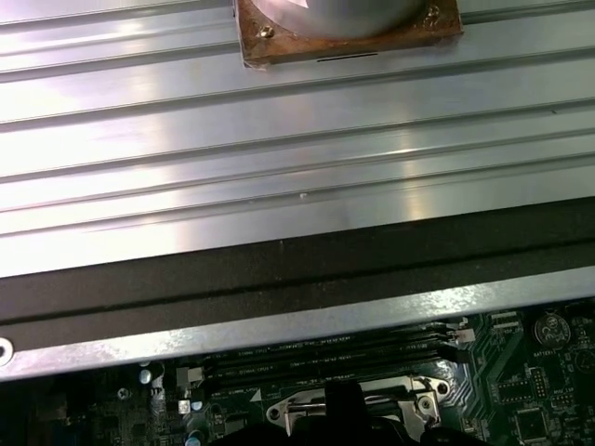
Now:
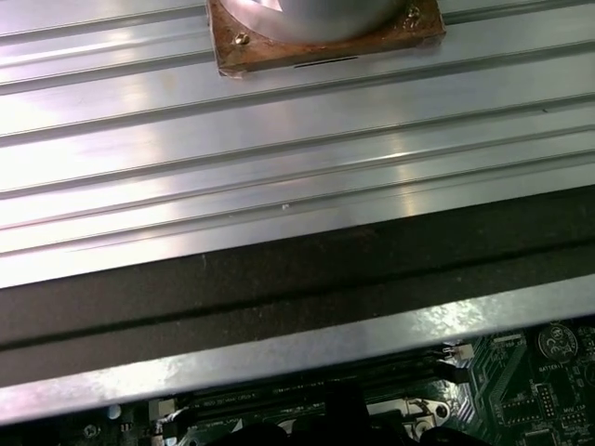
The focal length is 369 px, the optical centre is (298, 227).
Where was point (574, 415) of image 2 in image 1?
[562, 396]
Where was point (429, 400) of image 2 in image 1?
[431, 377]
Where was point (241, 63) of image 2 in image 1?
[265, 56]
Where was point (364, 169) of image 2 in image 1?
[379, 162]
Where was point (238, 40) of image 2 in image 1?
[263, 33]
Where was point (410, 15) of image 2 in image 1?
[430, 14]
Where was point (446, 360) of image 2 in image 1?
[449, 342]
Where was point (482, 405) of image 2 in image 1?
[479, 384]
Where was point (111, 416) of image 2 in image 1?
[142, 381]
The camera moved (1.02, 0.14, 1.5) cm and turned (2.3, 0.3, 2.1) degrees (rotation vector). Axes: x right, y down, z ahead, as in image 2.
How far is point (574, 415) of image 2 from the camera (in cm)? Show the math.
Match in image 1: (562, 396)
Lens distortion: small
Corrected for the turn = (562, 396) rotated by (-2.3, -0.3, -2.1) degrees = (570, 404)
Parallax in y = 404 − 415 = -11 px
Pixels from centre = 404 − 227 = 177 px
Depth = (focal length × move down − pixels from centre × move ahead) ÷ parallax = (369 × 0.14 − 177 × 1.5) ÷ (-11) = (51.66 − 265.5) ÷ (-11) = -213.84 ÷ (-11) = 19.4 cm
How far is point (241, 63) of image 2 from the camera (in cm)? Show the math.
Match in image 1: (265, 56)
Lens distortion: small
Corrected for the turn = (265, 56) rotated by (-2.3, -0.3, -2.1) degrees = (258, 75)
Parallax in x = 258 − 241 = 17 px
Pixels from centre = 258 − 298 = -40 px
Depth = (focal length × move right − pixels from centre × move ahead) ÷ parallax = (369 × 1.02 − (-40) × 1.5) ÷ 17 = (376.38 − (-60)) ÷ 17 = 436.38 ÷ 17 = 25.7 cm
